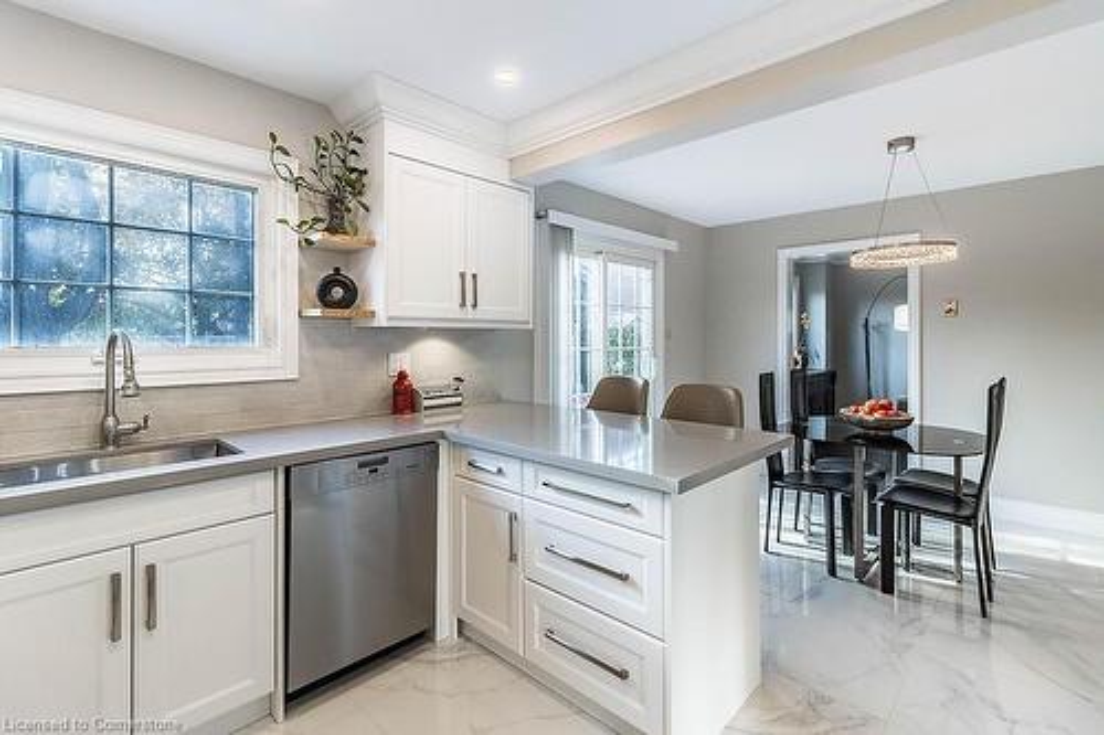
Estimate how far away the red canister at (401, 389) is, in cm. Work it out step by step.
Edge pixels: (403, 369), (403, 415)
Physical size: about 23.8 cm
Size in the image = 415 - 369 = 46 px
Focal length: about 570 px
Depth = focal length * physical size / size in the image = 570 * 23.8 / 46 = 294.9 cm
